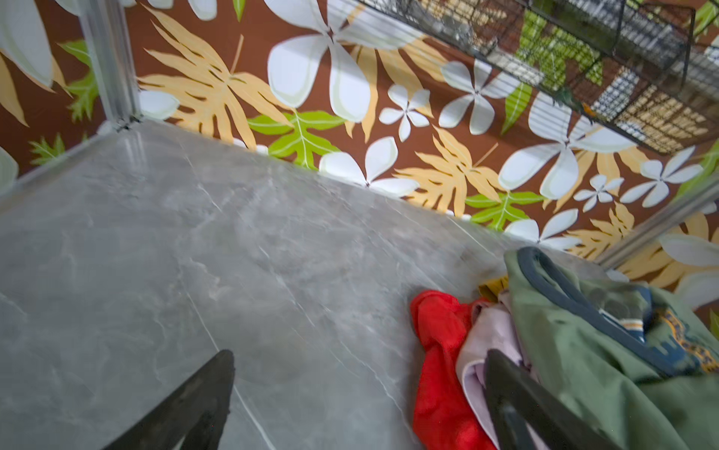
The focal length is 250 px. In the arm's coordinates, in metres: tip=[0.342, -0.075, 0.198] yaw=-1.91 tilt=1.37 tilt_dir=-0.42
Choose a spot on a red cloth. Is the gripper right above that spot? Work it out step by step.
Red cloth: pixel (445, 425)
Going straight down, the gripper lands: below the image
Error right in the image: about 0.143 m
Error up in the image: about 0.028 m
Image right, in the arm's axes = (cos(yaw), sin(yaw)) = (cos(-1.91), sin(-1.91)) = (-0.333, -0.943)
Image up, in the arm's axes = (-sin(yaw), cos(yaw)) = (0.943, -0.333)
Move = error right * image right + error up * image up = 0.143 * (-0.333, -0.943) + 0.028 * (0.943, -0.333) = (-0.021, -0.144) m
New position = tip + move = (0.342, -0.075) + (-0.021, -0.144) = (0.321, -0.219) m
Distance to move = sqrt((-0.021)^2 + (-0.144)^2) = 0.146 m
Lined up (within 0.02 m)? 0.146 >= 0.02, so no
